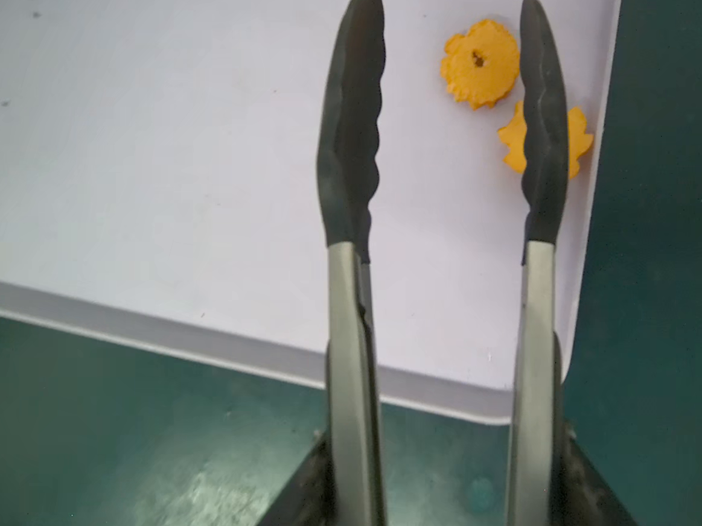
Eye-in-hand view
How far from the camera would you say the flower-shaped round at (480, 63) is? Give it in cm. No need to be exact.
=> 19 cm
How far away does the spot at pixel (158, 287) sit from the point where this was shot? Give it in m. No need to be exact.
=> 0.24 m
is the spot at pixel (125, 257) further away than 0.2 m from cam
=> yes
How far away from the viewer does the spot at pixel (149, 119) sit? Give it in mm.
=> 253 mm
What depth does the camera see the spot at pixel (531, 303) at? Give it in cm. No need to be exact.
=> 8 cm
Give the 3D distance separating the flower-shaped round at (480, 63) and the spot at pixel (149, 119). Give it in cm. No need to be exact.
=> 19 cm
